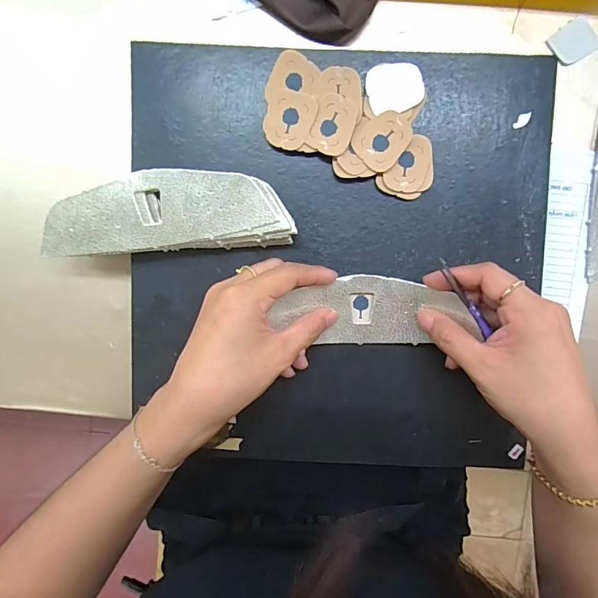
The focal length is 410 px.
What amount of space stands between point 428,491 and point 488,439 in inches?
3.13

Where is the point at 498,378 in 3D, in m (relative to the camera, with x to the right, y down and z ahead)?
(0.119, 0.047, 0.243)

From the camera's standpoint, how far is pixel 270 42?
303 millimetres

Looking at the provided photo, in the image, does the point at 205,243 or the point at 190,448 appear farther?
the point at 205,243

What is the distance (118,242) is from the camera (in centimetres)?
27.9

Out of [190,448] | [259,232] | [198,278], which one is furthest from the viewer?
[198,278]

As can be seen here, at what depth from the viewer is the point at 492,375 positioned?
0.804 feet

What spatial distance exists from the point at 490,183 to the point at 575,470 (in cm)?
19.2

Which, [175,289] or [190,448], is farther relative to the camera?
[175,289]

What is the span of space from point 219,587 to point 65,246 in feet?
0.771

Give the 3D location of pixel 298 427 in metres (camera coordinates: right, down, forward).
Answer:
(-0.001, 0.102, 0.321)

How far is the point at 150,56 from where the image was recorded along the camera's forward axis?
285 millimetres

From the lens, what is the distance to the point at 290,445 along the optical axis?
324 mm

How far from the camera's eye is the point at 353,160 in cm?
28.4

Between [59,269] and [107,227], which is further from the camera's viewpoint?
[59,269]

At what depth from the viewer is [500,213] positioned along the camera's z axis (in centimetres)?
29.4

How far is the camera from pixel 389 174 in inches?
11.25

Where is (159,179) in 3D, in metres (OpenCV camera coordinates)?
(-0.093, -0.080, 0.271)

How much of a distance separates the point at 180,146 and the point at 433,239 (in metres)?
0.195

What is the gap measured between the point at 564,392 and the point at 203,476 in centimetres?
30.1

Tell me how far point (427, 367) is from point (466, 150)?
0.527 feet

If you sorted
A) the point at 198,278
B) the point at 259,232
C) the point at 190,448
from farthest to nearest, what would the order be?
1. the point at 198,278
2. the point at 259,232
3. the point at 190,448

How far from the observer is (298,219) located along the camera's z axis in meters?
0.297
